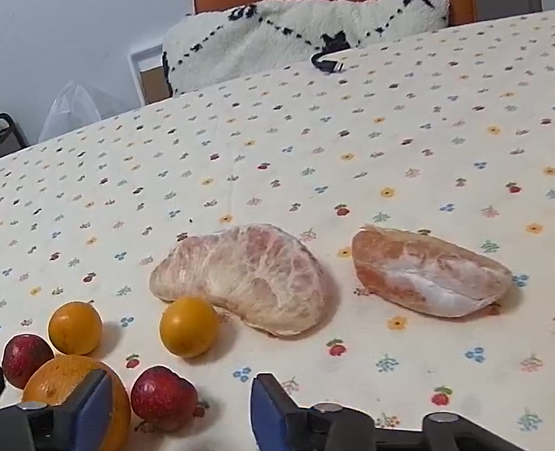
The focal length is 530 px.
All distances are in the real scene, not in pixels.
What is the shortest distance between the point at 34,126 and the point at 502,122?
71.18 inches

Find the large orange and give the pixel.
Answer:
[50,391]

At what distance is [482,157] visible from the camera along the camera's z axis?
0.28 metres

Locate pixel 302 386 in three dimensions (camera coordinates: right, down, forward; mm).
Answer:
(10, 58, 189)

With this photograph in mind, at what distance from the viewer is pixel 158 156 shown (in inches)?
15.27

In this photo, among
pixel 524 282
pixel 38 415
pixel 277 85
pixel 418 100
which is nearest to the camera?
pixel 38 415

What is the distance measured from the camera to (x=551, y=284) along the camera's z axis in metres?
0.19

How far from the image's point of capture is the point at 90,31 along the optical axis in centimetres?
159.6

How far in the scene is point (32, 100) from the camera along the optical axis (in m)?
1.72

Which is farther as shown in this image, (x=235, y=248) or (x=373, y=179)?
(x=373, y=179)

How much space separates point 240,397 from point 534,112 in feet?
0.80

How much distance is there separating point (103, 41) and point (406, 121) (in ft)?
5.03

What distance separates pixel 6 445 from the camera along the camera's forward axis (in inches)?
2.84

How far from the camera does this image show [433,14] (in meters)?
0.69

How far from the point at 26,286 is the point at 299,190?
0.17 metres

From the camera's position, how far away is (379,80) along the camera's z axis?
393mm

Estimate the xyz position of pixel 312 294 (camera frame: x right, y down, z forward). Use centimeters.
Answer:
(1.4, 2.7, 20.9)

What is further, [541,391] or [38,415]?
[541,391]
